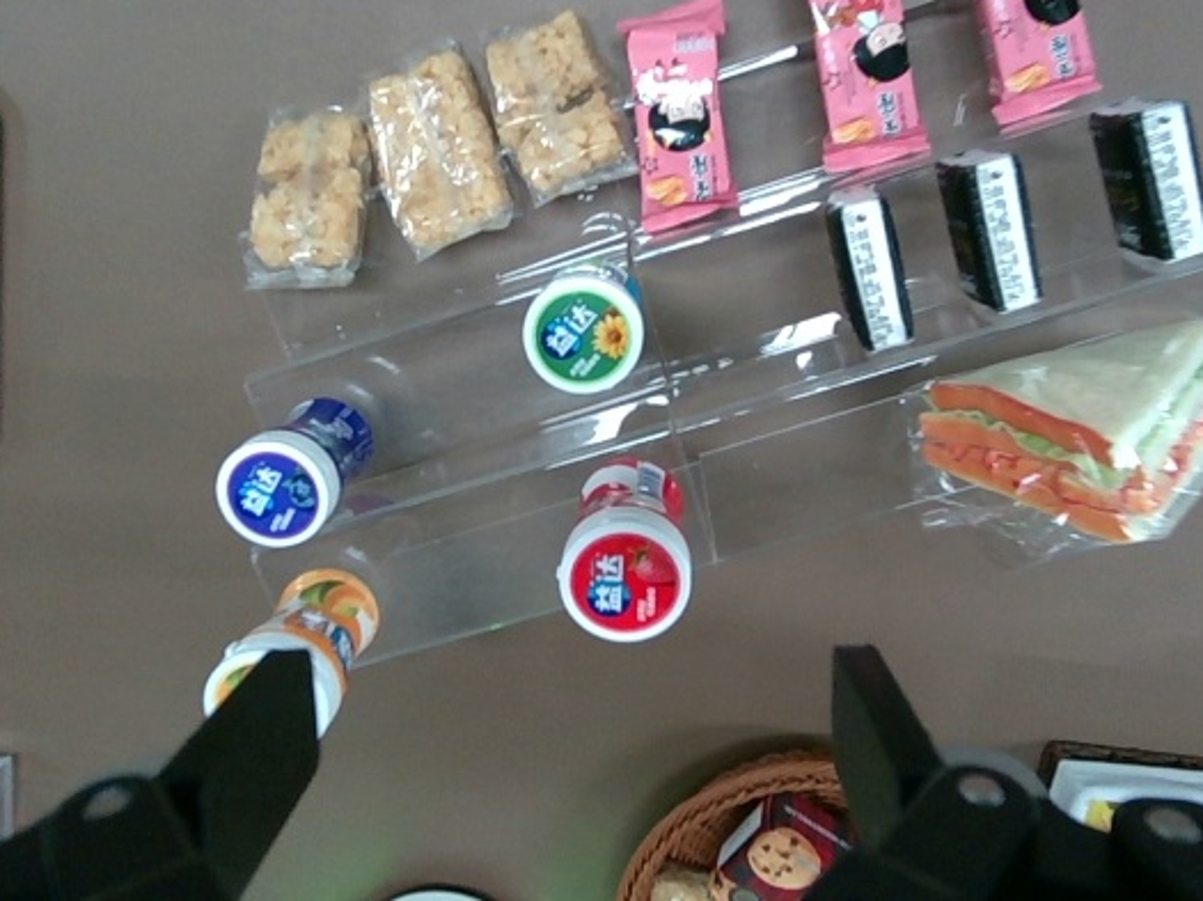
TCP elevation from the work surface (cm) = 43
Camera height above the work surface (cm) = 56
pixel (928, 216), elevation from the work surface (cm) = 5
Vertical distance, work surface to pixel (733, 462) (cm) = 0
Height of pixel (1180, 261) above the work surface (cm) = 14
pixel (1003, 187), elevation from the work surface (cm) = 14
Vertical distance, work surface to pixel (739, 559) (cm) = 0
